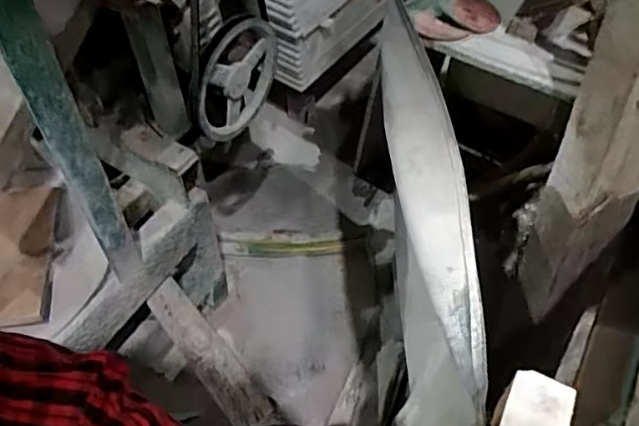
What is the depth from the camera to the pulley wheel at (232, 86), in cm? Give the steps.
Opposite edges: (247, 14), (225, 142)
True span across the view ≈ 21.4 cm
Span in the image = √((247 - 225)² + (142 - 14)²) = 130 px
Focal length ≈ 550 px
Distance from the camera = focal length · true span / span in the image = 550 · 21.4 / 130 = 90.5 cm
